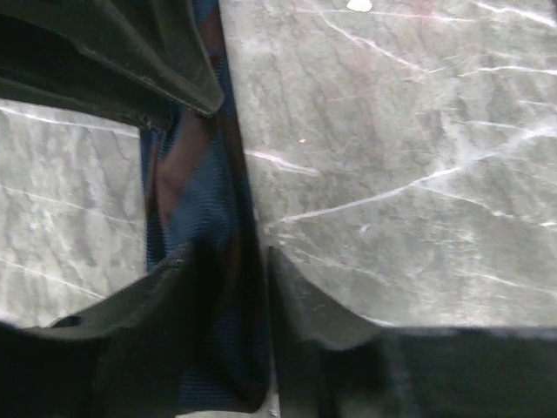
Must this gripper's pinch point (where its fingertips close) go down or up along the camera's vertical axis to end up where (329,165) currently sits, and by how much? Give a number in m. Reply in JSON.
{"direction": "up", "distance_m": 0.037}

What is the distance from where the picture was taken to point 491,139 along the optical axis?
15.4 centimetres

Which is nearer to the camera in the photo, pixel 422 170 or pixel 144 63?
pixel 144 63

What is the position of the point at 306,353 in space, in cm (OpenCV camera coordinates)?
(0.4, 2.3, 6.1)

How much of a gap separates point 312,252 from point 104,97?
0.316 feet

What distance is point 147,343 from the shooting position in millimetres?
78

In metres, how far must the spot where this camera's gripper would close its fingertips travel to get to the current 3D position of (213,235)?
0.011

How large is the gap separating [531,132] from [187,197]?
0.137 metres

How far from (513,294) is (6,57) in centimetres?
17.9

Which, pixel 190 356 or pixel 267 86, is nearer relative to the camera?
pixel 190 356

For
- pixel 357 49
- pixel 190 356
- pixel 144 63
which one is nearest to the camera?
pixel 144 63

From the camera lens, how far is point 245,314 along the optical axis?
0.487 ft

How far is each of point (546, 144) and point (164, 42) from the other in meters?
0.144

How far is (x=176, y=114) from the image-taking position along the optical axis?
0.525 ft

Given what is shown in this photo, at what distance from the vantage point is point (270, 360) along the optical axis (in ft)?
0.482

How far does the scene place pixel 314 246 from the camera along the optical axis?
0.155m

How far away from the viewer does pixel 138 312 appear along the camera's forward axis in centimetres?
7.9

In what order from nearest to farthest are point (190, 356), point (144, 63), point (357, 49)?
point (144, 63) → point (190, 356) → point (357, 49)

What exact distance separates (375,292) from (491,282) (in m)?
0.041

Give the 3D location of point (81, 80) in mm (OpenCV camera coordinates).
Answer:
(-63, -41, 114)

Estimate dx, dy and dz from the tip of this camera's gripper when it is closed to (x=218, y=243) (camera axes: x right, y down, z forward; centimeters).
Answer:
(-0.6, -0.5, 0.1)

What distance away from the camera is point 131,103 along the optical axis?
13.3 centimetres

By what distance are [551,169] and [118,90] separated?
16.2 cm

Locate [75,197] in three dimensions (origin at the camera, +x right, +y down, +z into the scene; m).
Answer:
(-0.098, -0.006, 0.174)

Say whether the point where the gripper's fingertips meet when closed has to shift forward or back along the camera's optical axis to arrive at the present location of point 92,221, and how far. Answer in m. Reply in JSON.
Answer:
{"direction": "forward", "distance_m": 0.022}

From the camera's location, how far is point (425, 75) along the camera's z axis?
162 mm
